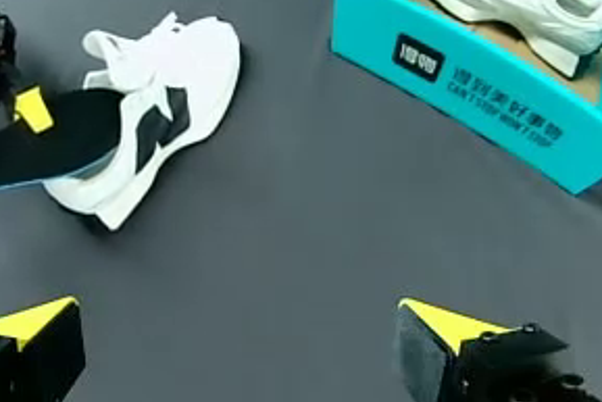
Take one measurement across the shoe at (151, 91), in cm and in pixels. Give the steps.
Actual size ~ 25.7 cm
Endpoints: (113, 230), (173, 16)
Apparent size = sqrt((173 - 113)**2 + (230 - 16)**2) = 222 px
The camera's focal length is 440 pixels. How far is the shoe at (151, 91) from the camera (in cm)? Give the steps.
Depth = focal length * actual size / apparent size = 440 * 25.7 / 222 = 50.9 cm
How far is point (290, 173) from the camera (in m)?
0.483
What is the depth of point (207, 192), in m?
0.489
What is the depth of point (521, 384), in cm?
6.4
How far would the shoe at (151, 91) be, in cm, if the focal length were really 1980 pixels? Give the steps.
Depth = focal length * actual size / apparent size = 1980 * 25.7 / 222 = 229.2 cm
